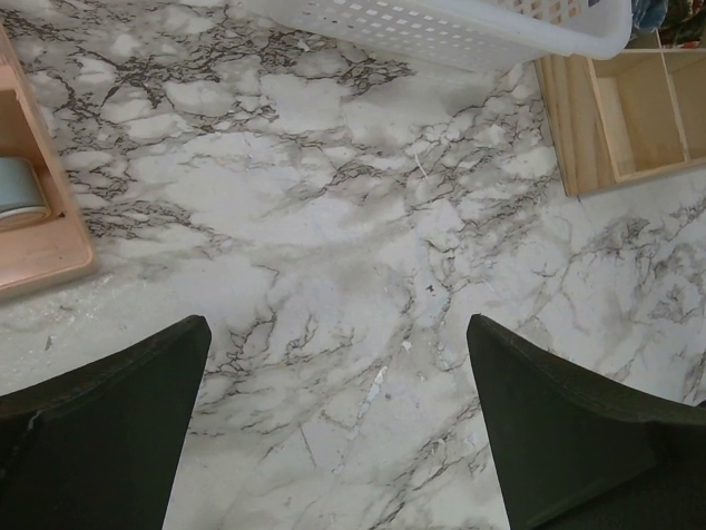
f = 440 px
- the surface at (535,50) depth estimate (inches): 12
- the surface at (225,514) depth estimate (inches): 10
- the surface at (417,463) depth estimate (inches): 12
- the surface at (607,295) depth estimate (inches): 16
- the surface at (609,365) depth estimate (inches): 16
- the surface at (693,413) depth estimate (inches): 3
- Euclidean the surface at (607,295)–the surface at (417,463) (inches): 10
